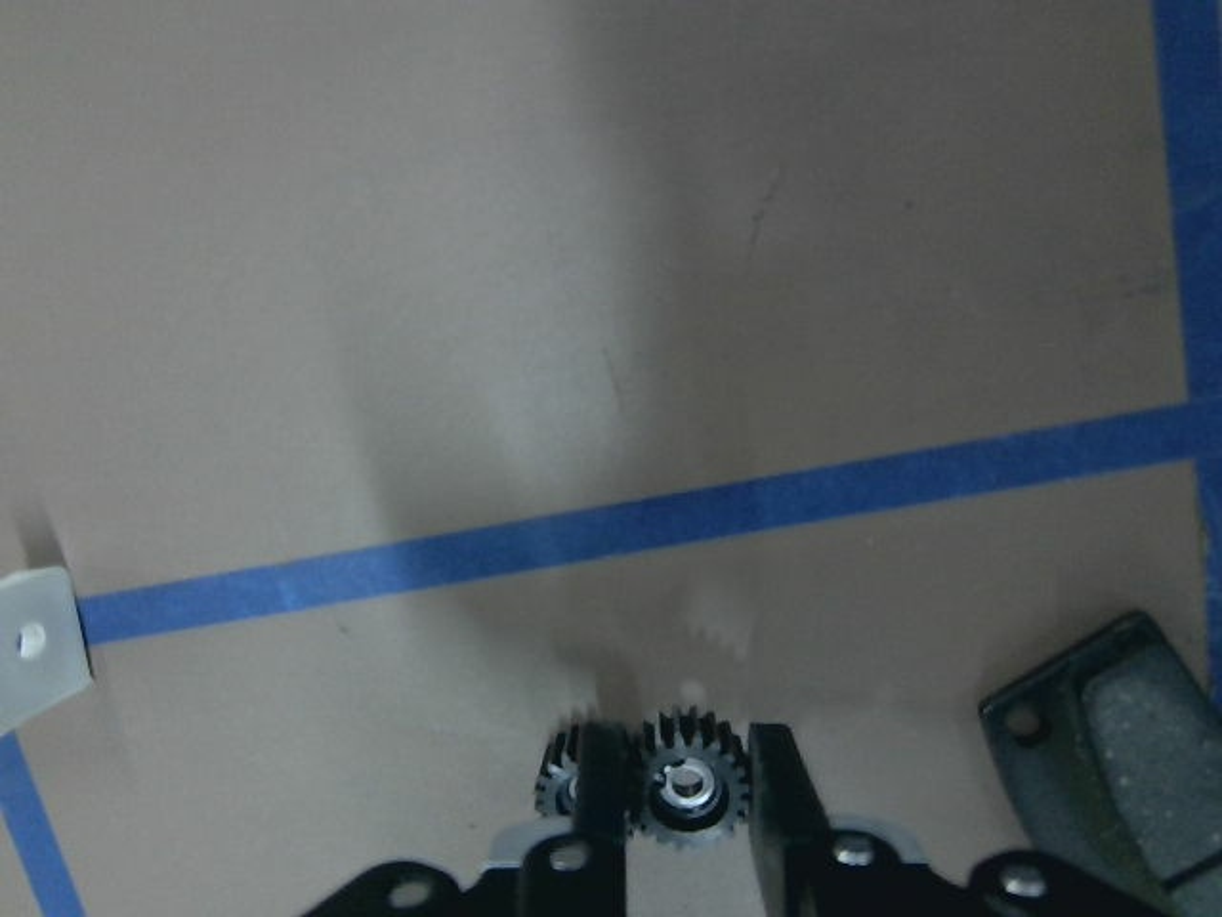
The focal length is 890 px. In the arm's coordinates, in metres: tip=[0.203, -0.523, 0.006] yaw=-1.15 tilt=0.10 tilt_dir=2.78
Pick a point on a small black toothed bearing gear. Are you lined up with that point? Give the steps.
Small black toothed bearing gear: at (694, 759)
Going straight down, the gripper lands at: (684, 779)
Error right in the image ≈ 0.002 m
Error up in the image ≈ 0.006 m
Image right, in the arm's axes = (cos(yaw), sin(yaw)) = (cos(-1.15), sin(-1.15)) = (0.408, -0.913)
Image up, in the arm's axes = (-sin(yaw), cos(yaw)) = (0.913, 0.408)
Move = error right * image right + error up * image up = 0.002 * (0.408, -0.913) + 0.006 * (0.913, 0.408) = (0.006, 0.001) m
New position = tip + move = (0.203, -0.523) + (0.006, 0.001) = (0.209, -0.522) m
Length of the move = sqrt(0.006^2 + 0.001^2) = 0.006 m
Lined up (within 0.02 m)? 0.006 < 0.02, so yes
